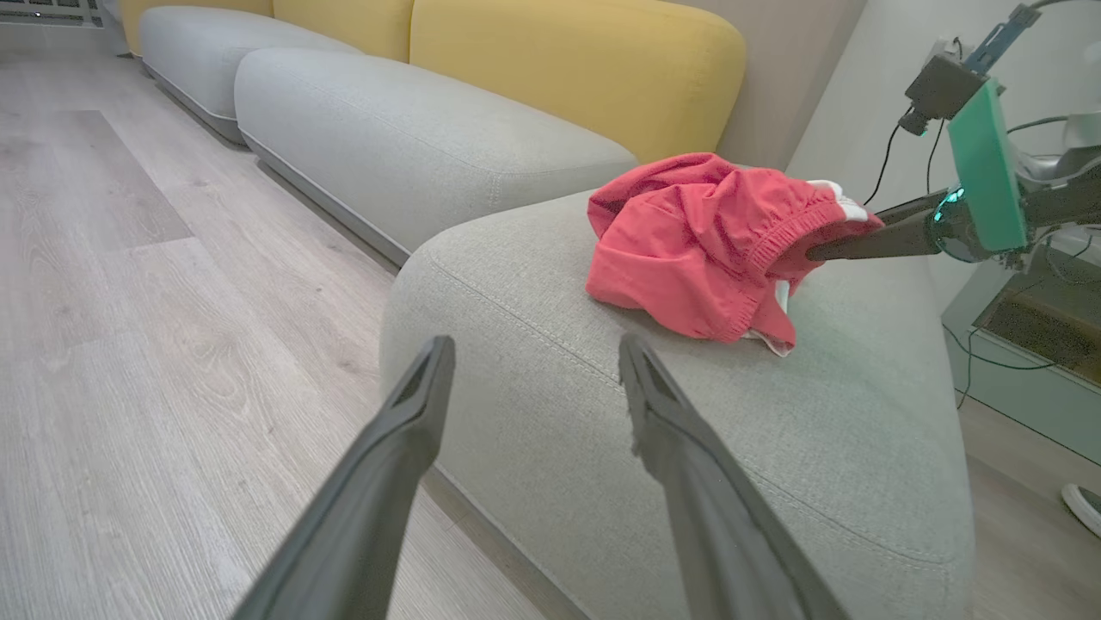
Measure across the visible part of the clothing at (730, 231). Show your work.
True size ≈ 12.6 cm
Opposite edges: (705, 339), (746, 169)
Size in the image = √((746 − 705)² + (339 − 169)²) = 175 px
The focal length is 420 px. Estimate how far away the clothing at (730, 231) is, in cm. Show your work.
Depth = focal length × true size / size in the image = 420 × 12.6 / 175 = 30.2 cm
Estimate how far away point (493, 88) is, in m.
1.358
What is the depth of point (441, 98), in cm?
98.1
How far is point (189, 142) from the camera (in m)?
1.379
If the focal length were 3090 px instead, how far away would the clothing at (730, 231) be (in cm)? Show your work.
Depth = focal length × true size / size in the image = 3090 × 12.6 / 175 = 222.5 cm
